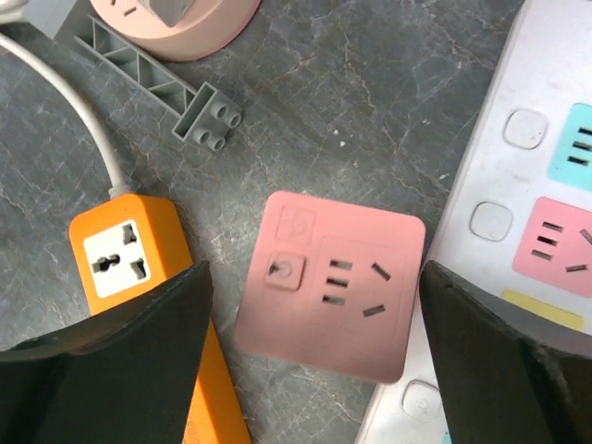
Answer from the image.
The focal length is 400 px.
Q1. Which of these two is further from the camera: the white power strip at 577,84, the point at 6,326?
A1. The point at 6,326 sits farther back.

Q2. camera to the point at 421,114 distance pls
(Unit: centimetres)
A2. Somewhere near 20.5 centimetres.

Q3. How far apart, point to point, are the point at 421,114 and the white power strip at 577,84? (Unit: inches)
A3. I'd say 2.7 inches.

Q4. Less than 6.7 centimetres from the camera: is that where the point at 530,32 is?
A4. No.

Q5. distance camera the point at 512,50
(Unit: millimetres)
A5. Somewhere near 166 millimetres.

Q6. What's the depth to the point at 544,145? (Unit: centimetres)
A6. Close to 16.1 centimetres.

